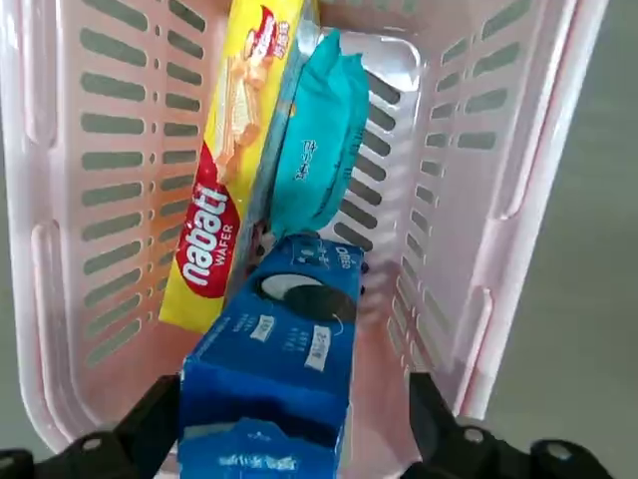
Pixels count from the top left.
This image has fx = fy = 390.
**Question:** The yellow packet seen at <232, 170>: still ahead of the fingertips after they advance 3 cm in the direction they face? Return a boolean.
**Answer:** true

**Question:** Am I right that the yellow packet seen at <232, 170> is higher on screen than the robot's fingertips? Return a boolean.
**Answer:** true

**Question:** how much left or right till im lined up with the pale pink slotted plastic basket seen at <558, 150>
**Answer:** right 8.9 cm

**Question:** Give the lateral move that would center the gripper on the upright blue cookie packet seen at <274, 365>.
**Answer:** left 0.8 cm

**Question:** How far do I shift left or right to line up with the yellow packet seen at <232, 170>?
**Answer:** left 3.6 cm

